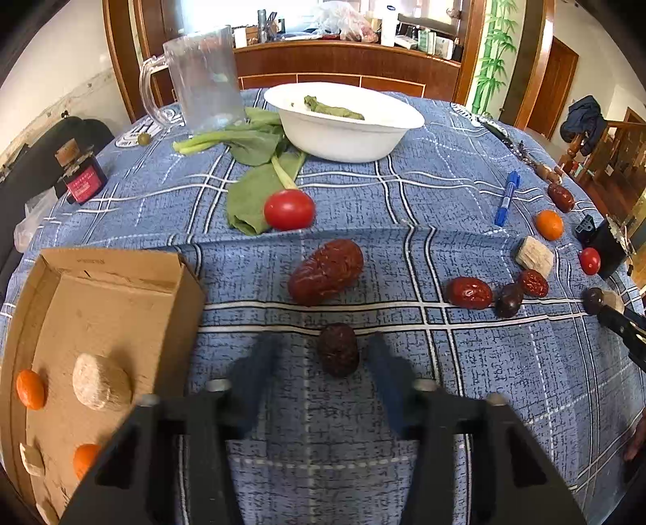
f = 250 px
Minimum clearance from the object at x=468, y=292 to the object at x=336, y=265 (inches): 2
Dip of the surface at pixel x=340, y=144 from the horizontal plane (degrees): 73
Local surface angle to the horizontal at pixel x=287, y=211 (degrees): 32
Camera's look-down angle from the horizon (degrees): 55
